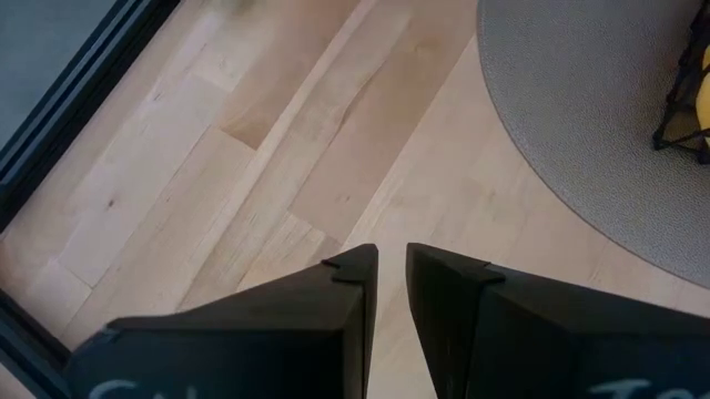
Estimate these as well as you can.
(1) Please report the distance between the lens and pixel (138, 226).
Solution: 26.0cm
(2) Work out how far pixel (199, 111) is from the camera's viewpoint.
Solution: 28.4cm
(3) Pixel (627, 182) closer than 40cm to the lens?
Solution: yes
